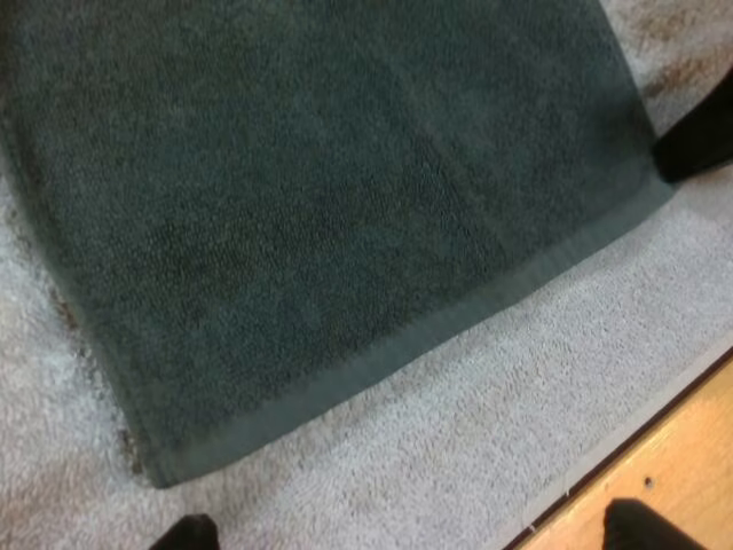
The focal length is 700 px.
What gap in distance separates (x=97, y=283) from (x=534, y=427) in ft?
0.522

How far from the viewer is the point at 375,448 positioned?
231 millimetres

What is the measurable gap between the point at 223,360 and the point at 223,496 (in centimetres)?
4.0

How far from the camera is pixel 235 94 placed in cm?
23.6

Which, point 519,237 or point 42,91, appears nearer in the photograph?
point 42,91

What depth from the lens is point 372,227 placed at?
24.8 cm

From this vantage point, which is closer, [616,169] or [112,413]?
[112,413]

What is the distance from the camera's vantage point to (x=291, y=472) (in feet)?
0.713

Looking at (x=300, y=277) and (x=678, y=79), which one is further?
(x=678, y=79)

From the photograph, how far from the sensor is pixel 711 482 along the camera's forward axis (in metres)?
0.291

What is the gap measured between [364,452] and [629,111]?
0.199 meters

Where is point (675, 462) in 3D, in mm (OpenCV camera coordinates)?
(119, 71, 285)

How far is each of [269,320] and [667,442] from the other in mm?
172

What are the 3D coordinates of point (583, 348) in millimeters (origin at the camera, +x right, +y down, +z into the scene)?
(80, 25, 278)

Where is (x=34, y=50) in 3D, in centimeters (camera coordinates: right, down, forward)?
(-10.4, -7.1, 21.0)

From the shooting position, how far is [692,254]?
0.317 metres

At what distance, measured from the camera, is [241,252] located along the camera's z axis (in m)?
0.225

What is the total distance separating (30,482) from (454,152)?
0.181 meters

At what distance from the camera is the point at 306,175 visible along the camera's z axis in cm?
24.1

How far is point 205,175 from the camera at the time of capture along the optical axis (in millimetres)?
225

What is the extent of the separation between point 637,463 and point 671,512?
25 millimetres
